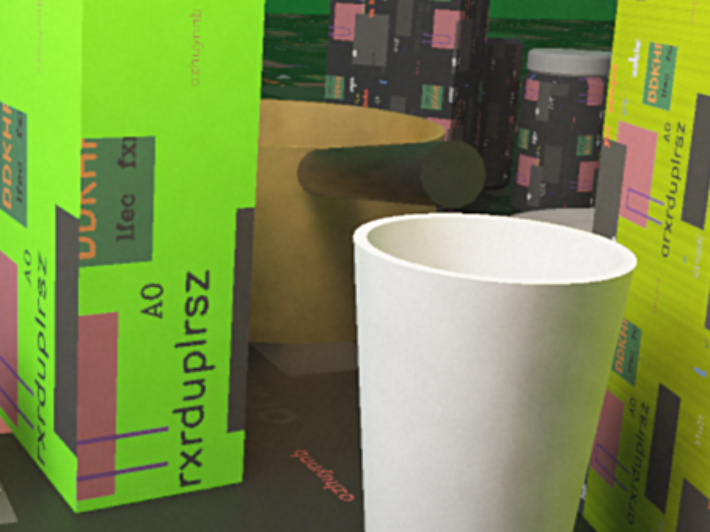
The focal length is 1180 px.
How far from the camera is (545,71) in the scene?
84.2cm

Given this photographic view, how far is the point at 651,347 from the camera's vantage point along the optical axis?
36.6 cm

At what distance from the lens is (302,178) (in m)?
0.533

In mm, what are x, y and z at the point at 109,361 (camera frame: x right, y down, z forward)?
(-79, 31, 375)

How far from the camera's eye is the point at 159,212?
1.218 feet

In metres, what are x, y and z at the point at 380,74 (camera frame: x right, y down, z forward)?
(0.019, -0.138, 0.855)

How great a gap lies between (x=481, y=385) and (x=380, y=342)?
1.13 inches

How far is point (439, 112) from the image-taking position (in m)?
0.844

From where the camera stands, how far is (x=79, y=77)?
347mm

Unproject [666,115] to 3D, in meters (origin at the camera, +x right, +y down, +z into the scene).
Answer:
(0.091, -0.044, 0.356)

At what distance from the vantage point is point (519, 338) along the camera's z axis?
29.1 cm

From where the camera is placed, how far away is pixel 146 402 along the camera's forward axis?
0.386 m

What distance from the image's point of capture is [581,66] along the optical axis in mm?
834
